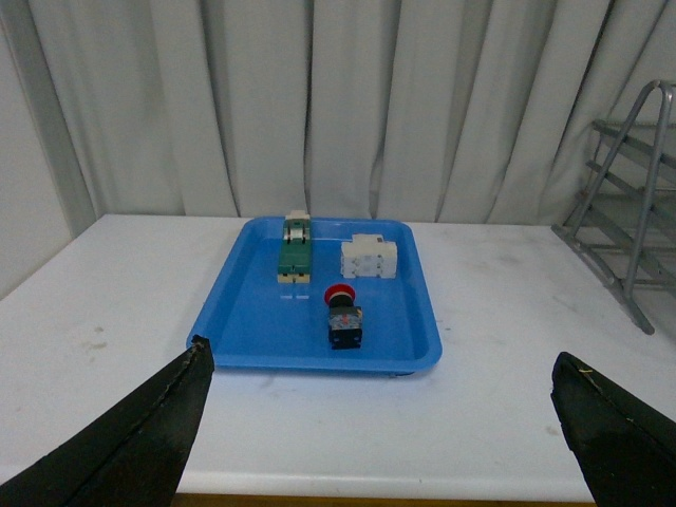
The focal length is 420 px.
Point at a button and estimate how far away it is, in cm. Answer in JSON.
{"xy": [343, 316], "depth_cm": 46.6}
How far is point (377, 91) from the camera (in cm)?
60.7
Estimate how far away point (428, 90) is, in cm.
60.7
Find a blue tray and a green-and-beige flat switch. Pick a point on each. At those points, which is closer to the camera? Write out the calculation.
Blue tray: pixel (254, 337), depth ~ 48.3 cm
Green-and-beige flat switch: pixel (294, 251), depth ~ 58.9 cm
Compare the depths: 48.3 < 58.9
Closer to the camera: blue tray
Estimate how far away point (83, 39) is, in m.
0.58
